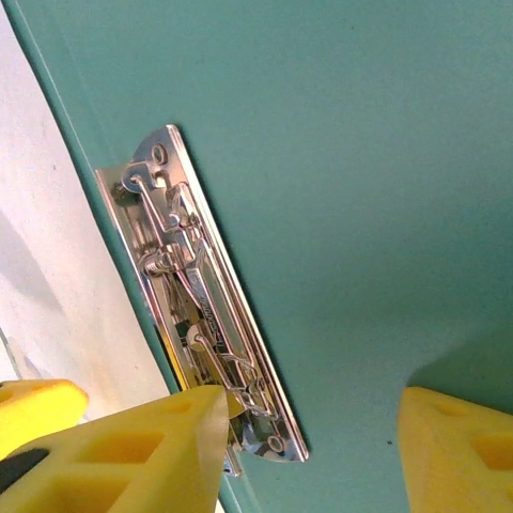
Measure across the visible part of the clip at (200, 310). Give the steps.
True span ~ 9.5 cm
Opposite edges: (135, 151), (260, 455)
Span in pixels = sqrt((260 - 135)**2 + (455 - 151)**2) = 329 px
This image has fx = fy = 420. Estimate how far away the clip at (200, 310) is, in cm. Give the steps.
Distance from the camera = focal length * true span / span in pixels = 420 * 9.5 / 329 = 12.1 cm
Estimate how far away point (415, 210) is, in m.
0.073
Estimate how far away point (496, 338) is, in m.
0.072
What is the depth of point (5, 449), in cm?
16.8
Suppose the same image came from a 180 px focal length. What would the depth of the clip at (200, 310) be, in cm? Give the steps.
Distance from the camera = focal length * true span / span in pixels = 180 * 9.5 / 329 = 5.2 cm
